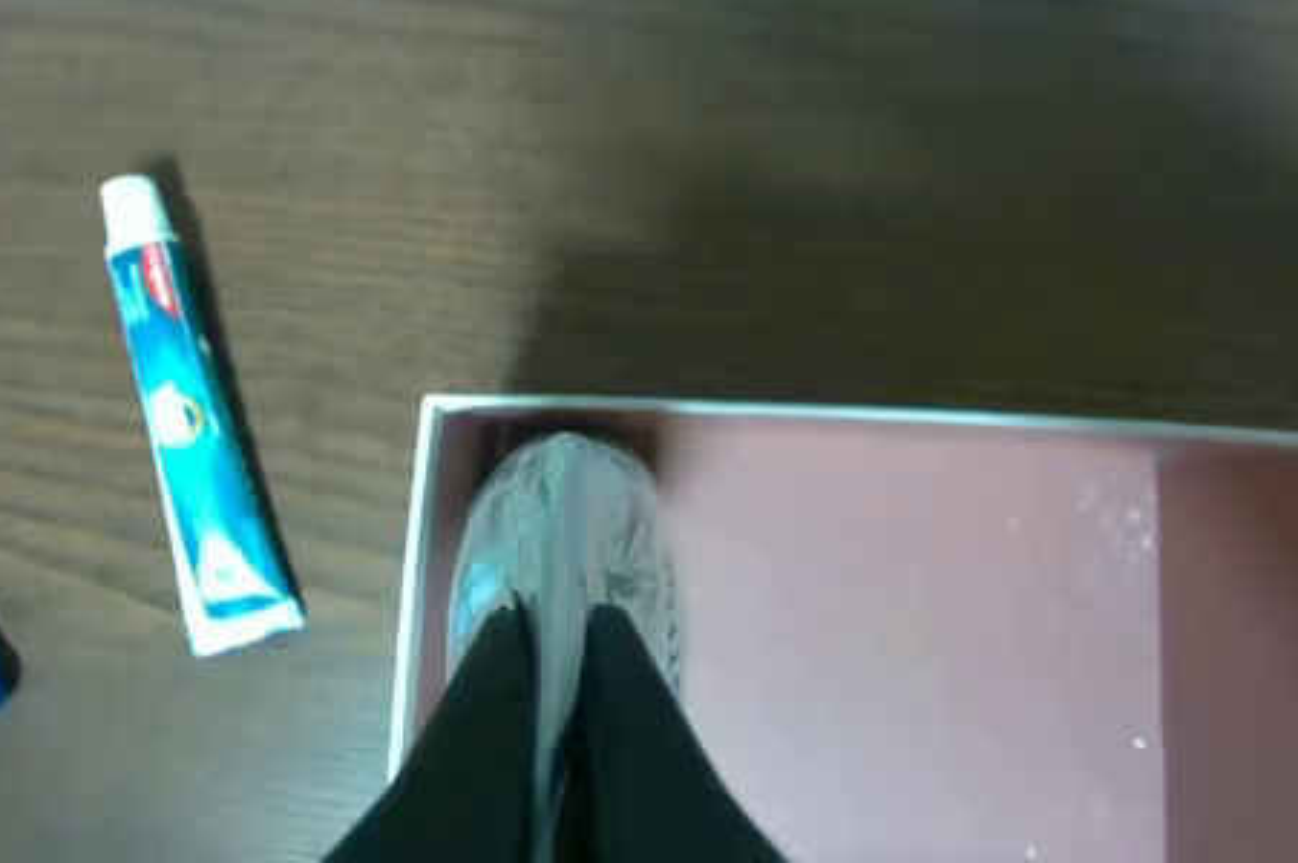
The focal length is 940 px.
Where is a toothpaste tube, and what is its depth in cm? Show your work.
Position in the image: (240, 605)
Opposite edges: (101, 192), (250, 639)
Size in pixels = sqrt((250 - 101)^2 + (639 - 192)^2) = 471 px
Real size ≈ 14.3 cm
Depth = focal length * real size / size in pixels = 940 * 14.3 / 471 = 28.5 cm
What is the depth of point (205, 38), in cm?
31.2
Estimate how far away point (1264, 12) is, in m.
0.275
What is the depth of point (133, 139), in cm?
31.0
